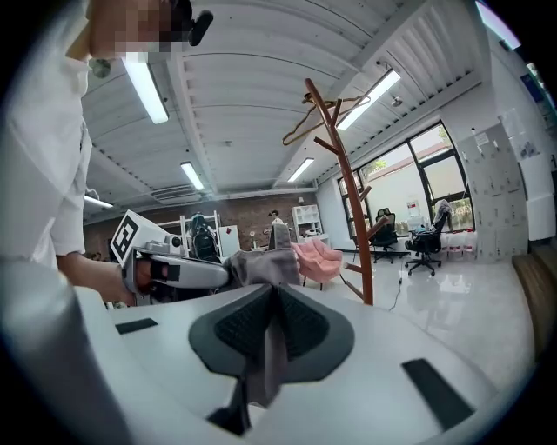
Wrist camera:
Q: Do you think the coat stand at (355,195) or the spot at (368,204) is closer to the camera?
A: the coat stand at (355,195)
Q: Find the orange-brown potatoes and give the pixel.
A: not in the image
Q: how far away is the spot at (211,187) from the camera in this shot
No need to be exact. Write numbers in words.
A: three hundred seventy-eight centimetres
